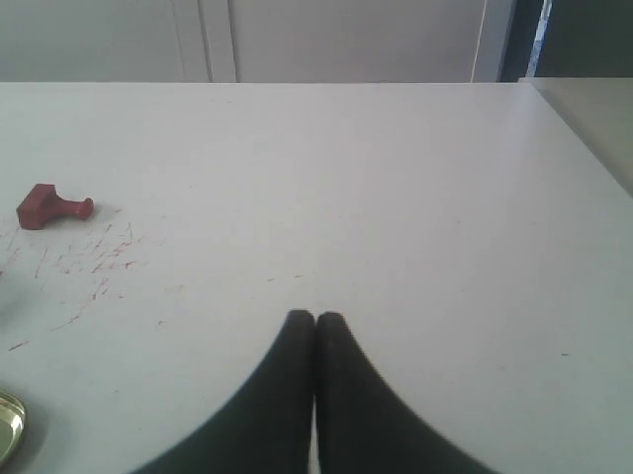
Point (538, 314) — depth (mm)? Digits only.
333
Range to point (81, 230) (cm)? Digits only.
43.0
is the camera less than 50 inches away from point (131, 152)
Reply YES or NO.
YES
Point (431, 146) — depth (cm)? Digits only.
53.0
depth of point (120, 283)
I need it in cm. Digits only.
37.3
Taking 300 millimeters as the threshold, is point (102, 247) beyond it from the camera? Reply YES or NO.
YES
